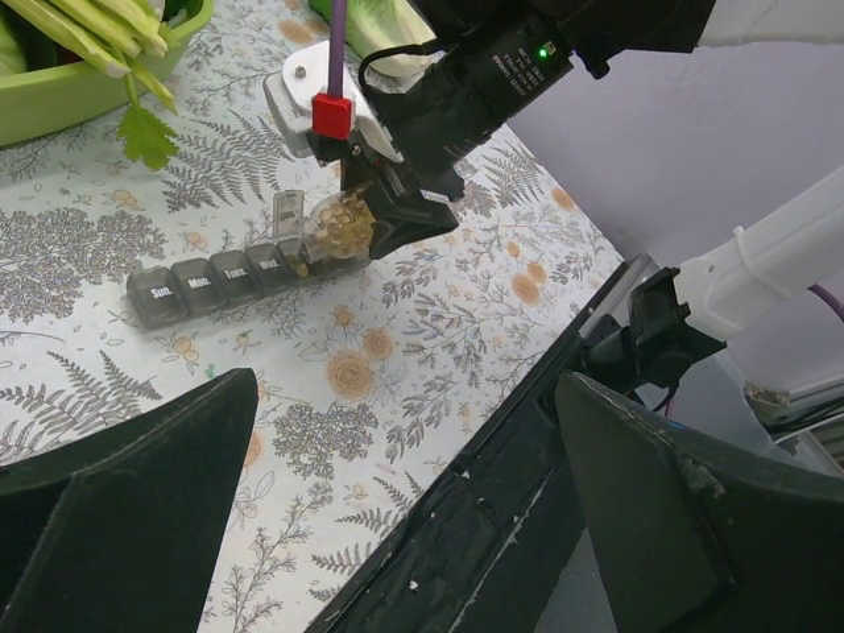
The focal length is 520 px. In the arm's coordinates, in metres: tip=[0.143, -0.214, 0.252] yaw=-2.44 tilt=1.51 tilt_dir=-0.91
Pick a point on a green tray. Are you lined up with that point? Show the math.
Green tray: pixel (42, 102)
Going straight down, the gripper lands at: (212, 541)
Offset right in the image ≈ -0.177 m
Offset up in the image ≈ 0.236 m
Image right, in the arm's axes = (cos(yaw), sin(yaw)) = (cos(-2.44), sin(-2.44)) = (-0.764, -0.645)
Image up, in the arm's axes = (-sin(yaw), cos(yaw)) = (0.645, -0.764)
Move = offset right × image right + offset up × image up = -0.177 × (-0.764, -0.645) + 0.236 × (0.645, -0.764) = (0.287, -0.066) m
Target = tip + move = (0.143, -0.214) + (0.287, -0.066) = (0.430, -0.280) m
Distance to move = √(0.287² + (-0.066)²) = 0.294 m
Lined up (within 0.02 m)? 0.294 ≥ 0.02, so no
